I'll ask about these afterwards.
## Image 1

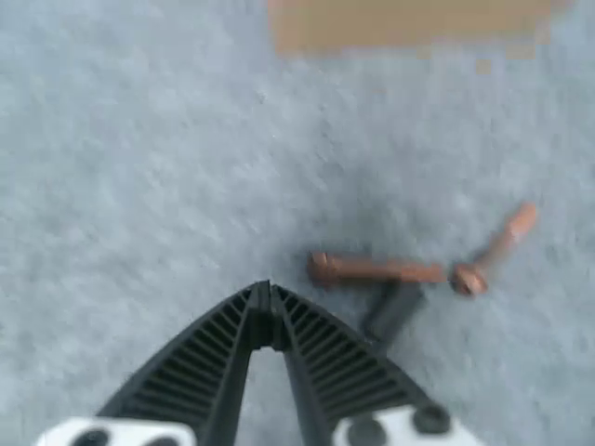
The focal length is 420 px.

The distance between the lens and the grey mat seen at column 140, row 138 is 0.236 metres.
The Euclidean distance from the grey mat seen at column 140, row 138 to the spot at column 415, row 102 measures 0.168 metres.
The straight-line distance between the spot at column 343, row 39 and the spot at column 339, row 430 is 0.235 metres.
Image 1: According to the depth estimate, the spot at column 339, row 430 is 0.073 metres from the camera.
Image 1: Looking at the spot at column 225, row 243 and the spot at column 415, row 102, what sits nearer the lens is the spot at column 225, row 243.
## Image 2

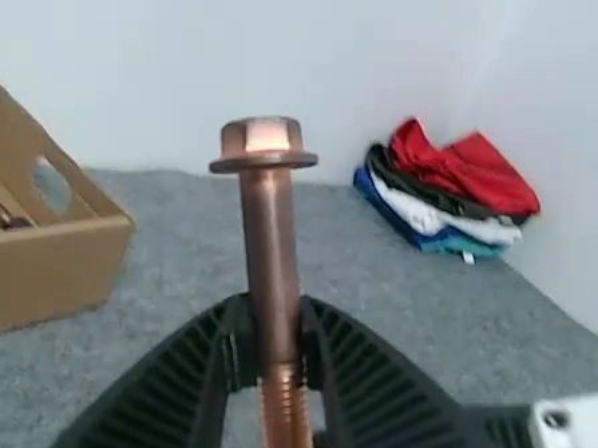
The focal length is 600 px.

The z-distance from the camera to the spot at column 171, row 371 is 0.103 metres.
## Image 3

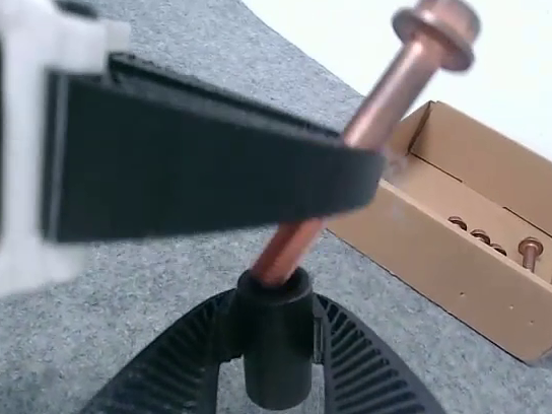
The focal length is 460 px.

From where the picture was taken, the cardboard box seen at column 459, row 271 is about 0.318 metres away.
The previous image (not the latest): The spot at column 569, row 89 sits 0.688 metres from the camera.
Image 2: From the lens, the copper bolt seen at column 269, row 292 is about 0.115 metres away.
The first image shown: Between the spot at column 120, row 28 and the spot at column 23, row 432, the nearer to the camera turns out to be the spot at column 23, row 432.
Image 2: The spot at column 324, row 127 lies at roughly 0.676 metres from the camera.
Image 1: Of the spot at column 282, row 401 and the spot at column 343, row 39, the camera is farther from the spot at column 343, row 39.
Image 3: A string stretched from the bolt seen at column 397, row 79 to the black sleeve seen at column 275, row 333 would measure 0.068 metres.
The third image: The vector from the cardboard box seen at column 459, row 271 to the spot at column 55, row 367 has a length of 0.260 metres.
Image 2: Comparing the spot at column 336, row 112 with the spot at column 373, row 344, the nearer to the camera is the spot at column 373, row 344.
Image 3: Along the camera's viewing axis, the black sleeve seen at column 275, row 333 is 0.116 metres out.
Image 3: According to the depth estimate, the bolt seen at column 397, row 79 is 0.100 metres from the camera.
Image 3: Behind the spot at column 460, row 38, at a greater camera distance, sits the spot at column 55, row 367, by 0.155 metres.
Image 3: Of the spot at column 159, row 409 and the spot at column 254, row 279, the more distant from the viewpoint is the spot at column 254, row 279.
